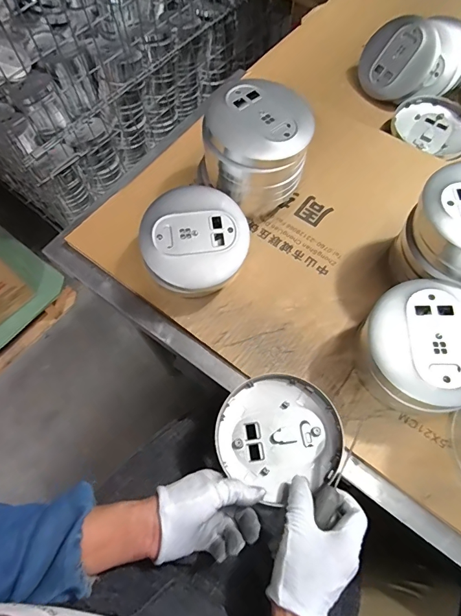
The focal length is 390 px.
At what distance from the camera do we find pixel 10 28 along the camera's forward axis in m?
1.132

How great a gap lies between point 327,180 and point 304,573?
498 mm

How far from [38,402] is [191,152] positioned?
2.909 feet

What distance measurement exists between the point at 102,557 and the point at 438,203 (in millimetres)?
473

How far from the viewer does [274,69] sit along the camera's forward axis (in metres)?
0.735

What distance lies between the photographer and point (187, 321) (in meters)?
0.507

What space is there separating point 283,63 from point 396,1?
30.2 centimetres

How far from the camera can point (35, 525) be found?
331mm

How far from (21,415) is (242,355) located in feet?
3.020

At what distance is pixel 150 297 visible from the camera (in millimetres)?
521

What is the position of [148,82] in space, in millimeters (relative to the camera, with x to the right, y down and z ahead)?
(-239, -657, 1141)

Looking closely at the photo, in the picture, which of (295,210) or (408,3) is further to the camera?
(408,3)

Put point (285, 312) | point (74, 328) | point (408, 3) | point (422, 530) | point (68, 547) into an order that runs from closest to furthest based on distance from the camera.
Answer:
point (68, 547) → point (422, 530) → point (285, 312) → point (408, 3) → point (74, 328)

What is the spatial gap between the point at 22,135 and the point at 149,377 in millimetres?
753

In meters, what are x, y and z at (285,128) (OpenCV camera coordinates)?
(0.066, -0.213, 0.465)

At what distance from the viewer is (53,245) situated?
22.29 inches

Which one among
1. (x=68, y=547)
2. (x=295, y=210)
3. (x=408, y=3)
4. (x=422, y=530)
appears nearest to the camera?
(x=68, y=547)

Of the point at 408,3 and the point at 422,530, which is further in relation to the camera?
the point at 408,3

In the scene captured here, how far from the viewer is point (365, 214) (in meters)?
0.564

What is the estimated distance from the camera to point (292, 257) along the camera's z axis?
54.0 centimetres

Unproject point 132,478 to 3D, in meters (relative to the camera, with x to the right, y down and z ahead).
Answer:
(-0.120, 0.209, 0.479)

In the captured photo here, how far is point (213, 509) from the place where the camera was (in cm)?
36.3

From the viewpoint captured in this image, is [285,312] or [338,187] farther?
[338,187]
